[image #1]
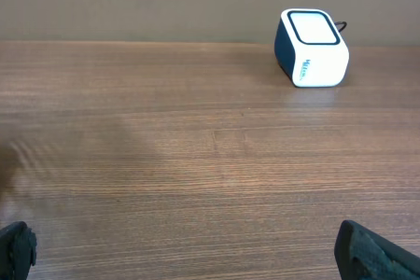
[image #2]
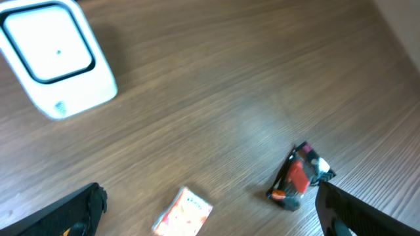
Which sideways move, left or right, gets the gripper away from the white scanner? right
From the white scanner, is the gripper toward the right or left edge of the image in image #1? left
